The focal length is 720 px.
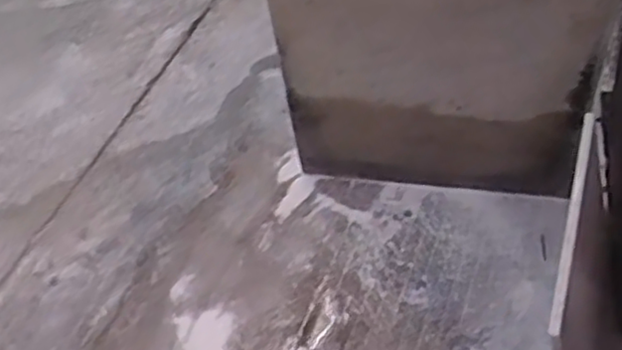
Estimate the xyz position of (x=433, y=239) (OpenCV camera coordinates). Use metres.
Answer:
(0.240, 0.125, 1.404)

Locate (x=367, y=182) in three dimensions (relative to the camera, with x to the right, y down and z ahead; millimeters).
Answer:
(117, 15, 1491)

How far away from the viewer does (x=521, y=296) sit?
4.281 ft

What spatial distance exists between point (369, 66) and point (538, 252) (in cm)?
47.8

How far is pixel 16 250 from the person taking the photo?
1.527m

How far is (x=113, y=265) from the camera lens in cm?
145.7

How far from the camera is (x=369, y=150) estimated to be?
1433 millimetres

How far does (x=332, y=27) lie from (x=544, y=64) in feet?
1.170

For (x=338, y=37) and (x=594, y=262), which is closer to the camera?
(x=594, y=262)

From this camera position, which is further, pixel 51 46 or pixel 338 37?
pixel 51 46

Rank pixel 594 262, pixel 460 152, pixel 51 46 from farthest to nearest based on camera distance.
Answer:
pixel 51 46
pixel 460 152
pixel 594 262

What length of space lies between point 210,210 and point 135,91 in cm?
42.4

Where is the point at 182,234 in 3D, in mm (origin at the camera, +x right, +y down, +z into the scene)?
(-251, 115, 1472)

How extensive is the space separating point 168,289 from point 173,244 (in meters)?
0.097

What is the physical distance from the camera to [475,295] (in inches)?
52.20

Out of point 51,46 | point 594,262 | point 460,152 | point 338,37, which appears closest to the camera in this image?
point 594,262

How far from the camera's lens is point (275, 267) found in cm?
140.7

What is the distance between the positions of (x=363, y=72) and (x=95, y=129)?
71.5 centimetres

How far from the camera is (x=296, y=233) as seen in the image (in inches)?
56.77

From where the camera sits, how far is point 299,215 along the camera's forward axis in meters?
1.469

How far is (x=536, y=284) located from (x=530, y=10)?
524mm

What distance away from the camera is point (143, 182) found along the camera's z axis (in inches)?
61.26

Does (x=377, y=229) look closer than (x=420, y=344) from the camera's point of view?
No
